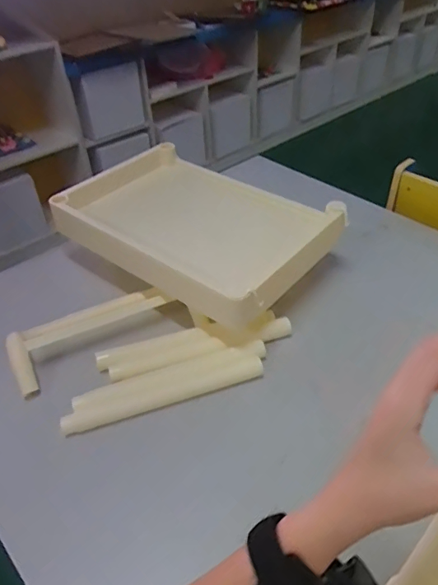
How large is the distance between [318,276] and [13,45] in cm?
166.7

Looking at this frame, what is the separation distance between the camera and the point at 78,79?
2018 mm

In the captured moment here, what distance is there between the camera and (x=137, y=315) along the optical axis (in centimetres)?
80.4

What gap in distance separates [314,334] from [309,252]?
14.6 cm

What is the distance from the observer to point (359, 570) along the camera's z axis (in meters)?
0.307

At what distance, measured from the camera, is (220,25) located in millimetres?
2362

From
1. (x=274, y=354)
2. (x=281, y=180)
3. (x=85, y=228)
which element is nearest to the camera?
(x=274, y=354)

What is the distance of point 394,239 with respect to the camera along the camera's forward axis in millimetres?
1068

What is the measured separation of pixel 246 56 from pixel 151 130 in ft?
2.307

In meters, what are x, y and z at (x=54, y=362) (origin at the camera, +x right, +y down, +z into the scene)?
(-0.276, 0.117, 0.786)

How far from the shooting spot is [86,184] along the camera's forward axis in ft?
3.111

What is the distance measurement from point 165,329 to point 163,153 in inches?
17.12

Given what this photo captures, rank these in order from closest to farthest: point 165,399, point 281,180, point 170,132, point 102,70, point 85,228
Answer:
point 165,399
point 85,228
point 281,180
point 102,70
point 170,132

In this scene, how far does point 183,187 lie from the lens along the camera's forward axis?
107.8 centimetres

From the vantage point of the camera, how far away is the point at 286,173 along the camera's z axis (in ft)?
4.165

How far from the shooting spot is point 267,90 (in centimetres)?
269.2

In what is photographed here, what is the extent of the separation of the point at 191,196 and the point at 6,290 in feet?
1.465

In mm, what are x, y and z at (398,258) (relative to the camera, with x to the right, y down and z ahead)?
(411, -78, 1070)

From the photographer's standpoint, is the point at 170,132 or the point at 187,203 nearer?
the point at 187,203

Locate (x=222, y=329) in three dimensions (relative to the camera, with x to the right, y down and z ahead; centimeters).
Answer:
(0.6, 6.4, 79.6)

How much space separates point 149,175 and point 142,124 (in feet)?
4.669

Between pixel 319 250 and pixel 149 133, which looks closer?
pixel 319 250

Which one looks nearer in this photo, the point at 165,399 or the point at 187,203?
the point at 165,399
